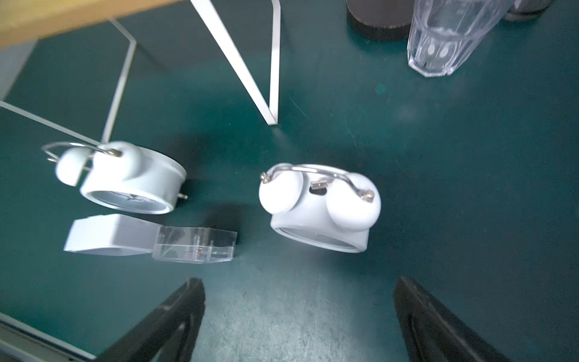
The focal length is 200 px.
Compute the lateral displacement of the thin metal handle at pixel (366, 194) from the center of the fingertips.
right 1.7 in
Is the gripper going to be short of the thin metal handle at pixel (366, 194) even after moving 5 in in the direction it points?
nope
For pointing straight at the thin metal handle at pixel (366, 194), is the needed shift up or down in the camera frame?
up
